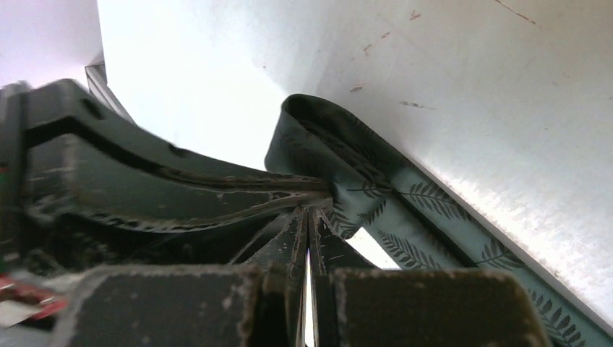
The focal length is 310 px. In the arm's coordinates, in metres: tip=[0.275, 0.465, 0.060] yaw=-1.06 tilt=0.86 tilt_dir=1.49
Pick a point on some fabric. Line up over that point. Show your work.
Fabric: pixel (390, 200)
Spot straight below the gripper: (329, 198)
Error right in the picture ≈ 0.021 m
Error up in the picture ≈ -0.004 m
Picture right, in the arm's axes = (cos(yaw), sin(yaw)) = (cos(-1.06), sin(-1.06)) = (0.489, -0.872)
Picture up, in the arm's axes = (-sin(yaw), cos(yaw)) = (0.872, 0.489)
Move = error right * picture right + error up * picture up = 0.021 * (0.489, -0.872) + (-0.004) * (0.872, 0.489) = (0.007, -0.020) m
Target = tip + move = (0.275, 0.465) + (0.007, -0.020) = (0.282, 0.445) m
Distance to move = sqrt(0.007^2 + (-0.020)^2) = 0.021 m
Lined up before moving (within 0.02 m)? 0.021 >= 0.02, so no
